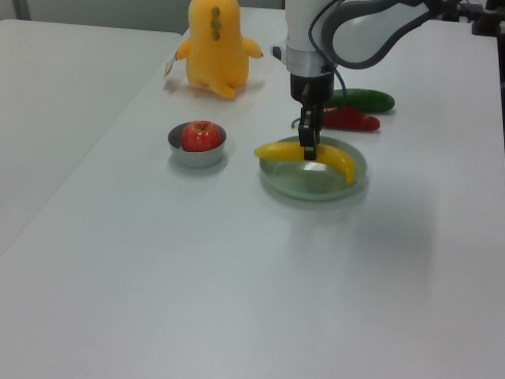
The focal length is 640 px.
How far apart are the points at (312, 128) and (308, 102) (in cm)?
4.6
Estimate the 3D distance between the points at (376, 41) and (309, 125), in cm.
22.8
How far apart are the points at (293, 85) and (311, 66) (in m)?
0.064
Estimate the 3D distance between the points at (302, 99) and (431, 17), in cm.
27.7
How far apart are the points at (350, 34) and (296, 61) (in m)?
0.162
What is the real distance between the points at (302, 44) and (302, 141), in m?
0.181
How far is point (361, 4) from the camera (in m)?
0.910
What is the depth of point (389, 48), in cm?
91.6
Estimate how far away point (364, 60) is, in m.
0.927
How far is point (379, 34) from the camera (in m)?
0.900
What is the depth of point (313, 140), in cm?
112.2
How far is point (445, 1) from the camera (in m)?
0.859
